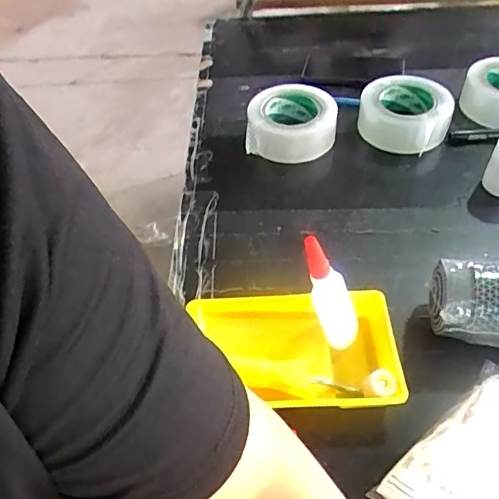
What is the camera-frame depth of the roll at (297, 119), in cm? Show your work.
Edges: (247, 122), (337, 122)
Physical span parallel to the image plane ≈ 12.7 cm
Span in the image = 337 - 247 = 90 px
Focal length ≈ 490 px
Depth = focal length · physical span / span in the image = 490 · 12.7 / 90 = 69.1 cm
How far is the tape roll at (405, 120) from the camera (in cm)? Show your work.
Edges: (358, 114), (453, 114)
Physical span parallel to the image plane ≈ 13.6 cm
Span in the image = 453 - 358 = 95 px
Depth = focal length · physical span / span in the image = 490 · 13.6 / 95 = 70.1 cm
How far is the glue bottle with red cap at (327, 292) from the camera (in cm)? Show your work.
Edges: (307, 235), (349, 346)
Physical span parallel to the image plane ≈ 11.1 cm
Span in the image = √((349 - 307)² + (346 - 235)²) = 119 px
Depth = focal length · physical span / span in the image = 490 · 11.1 / 119 = 45.7 cm
